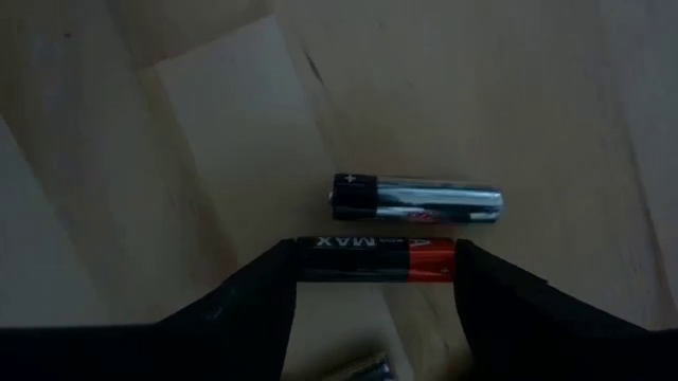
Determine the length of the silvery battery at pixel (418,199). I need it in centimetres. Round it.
about 5 centimetres

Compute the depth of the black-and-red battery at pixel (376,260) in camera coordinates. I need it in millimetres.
about 101 millimetres

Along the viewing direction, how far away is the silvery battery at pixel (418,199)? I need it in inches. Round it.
about 4 inches

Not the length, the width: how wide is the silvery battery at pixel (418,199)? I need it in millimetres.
about 12 millimetres

